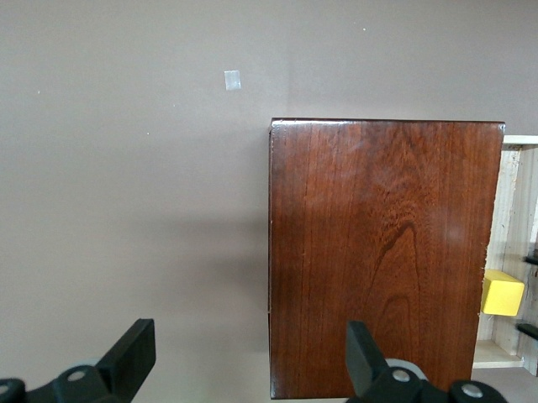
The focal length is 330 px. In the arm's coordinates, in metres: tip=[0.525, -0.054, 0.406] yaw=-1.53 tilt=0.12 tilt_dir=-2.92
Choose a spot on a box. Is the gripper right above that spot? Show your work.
Box: at (378, 253)
Where the gripper would land: (260, 192)
Error right in the picture ≈ 0.137 m
Error up in the picture ≈ -0.040 m
Picture right, in the arm's axes = (cos(yaw), sin(yaw)) = (cos(-1.53), sin(-1.53)) = (0.041, -0.999)
Picture up, in the arm's axes = (-sin(yaw), cos(yaw)) = (0.999, 0.041)
Move = error right * picture right + error up * picture up = 0.137 * (0.041, -0.999) + (-0.040) * (0.999, 0.041) = (-0.034, -0.139) m
Goal = tip + move = (0.525, -0.054) + (-0.034, -0.139) = (0.491, -0.193) m
Length of the move = sqrt((-0.034)^2 + (-0.139)^2) = 0.143 m
Lined up (within 0.02 m)? 0.143 >= 0.02, so no
